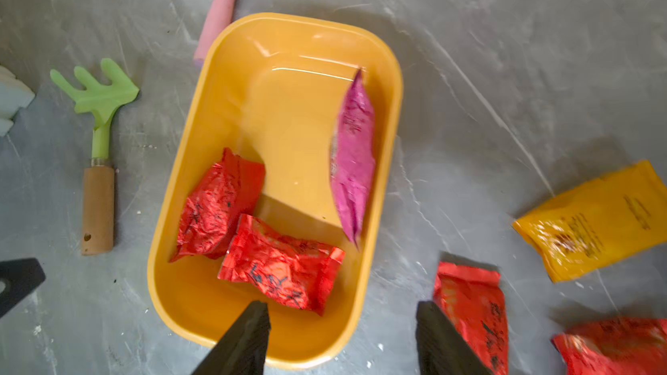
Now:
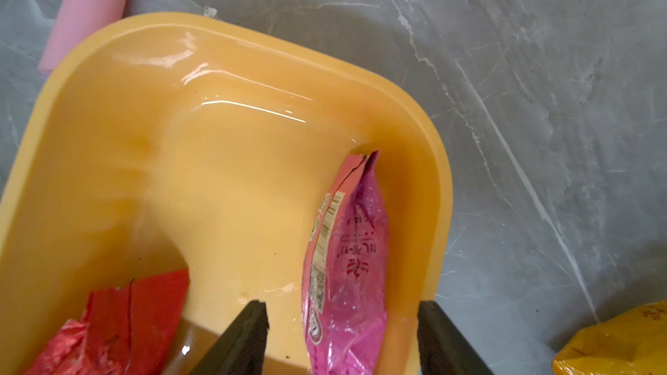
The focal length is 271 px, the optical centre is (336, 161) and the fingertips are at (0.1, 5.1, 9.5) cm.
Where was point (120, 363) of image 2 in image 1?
[235, 191]
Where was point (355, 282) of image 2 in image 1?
[353, 136]
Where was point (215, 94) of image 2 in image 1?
[278, 64]
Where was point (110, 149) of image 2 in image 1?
[228, 92]
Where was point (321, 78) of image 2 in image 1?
[333, 40]
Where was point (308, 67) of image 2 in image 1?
[325, 30]
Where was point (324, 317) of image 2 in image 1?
[337, 156]
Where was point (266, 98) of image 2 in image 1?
[304, 63]
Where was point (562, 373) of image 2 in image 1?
[521, 229]
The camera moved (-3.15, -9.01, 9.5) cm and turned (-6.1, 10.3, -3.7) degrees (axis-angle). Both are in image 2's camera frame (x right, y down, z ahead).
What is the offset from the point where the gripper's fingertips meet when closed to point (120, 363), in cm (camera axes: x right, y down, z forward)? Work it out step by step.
Same point in image 1: (235, 191)
Lens distortion: small
Corrected for the turn = (235, 191) rotated by (6.1, -10.3, 3.7) degrees = (175, 155)
Shift in y = 155 − 363 = -208 px
Pixels from centre = 155 − 161 = -6 px
Depth = (focal length × move down − pixels from centre × move ahead) / shift = (271 × (-9.01) − (-6) × 9.5) / (-208) = (-2441.71 − (-57)) / (-208) = -2384.71 / (-208) = 11.5 cm
Right of the camera ≈ -9.3 cm
Down from the camera ≈ 8.1 cm
From the fingertips = (right, down, depth) − fingertips = (-9.3, 8.1, 11.5) − (0.1, 5.1, 9.5) = (-9.4, 3.0, 2.0) cm
Between the fingers? no
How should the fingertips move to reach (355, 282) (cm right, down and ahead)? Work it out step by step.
Same point in image 1: (353, 136)
Lens distortion: small
Corrected for the turn = (353, 136) rotated by (6.1, -10.3, 3.7) degrees = (307, 106)
Shift in y = 106 − 282 = -176 px
Pixels from centre = 106 − 161 = -55 px
Depth = (focal length × move down − pixels from centre × move ahead) / shift = (271 × (-9.01) − (-55) × 9.5) / (-176) = (-2441.71 − (-522.5)) / (-176) = -1919.21 / (-176) = 10.9 cm
Right of the camera ≈ 0.8 cm
Down from the camera ≈ 4.6 cm
From the fingertips = (right, down, depth) − fingertips = (0.8, 4.6, 10.9) − (0.1, 5.1, 9.5) = (0.7, -0.5, 1.4) cm
Between the fingers? maybe
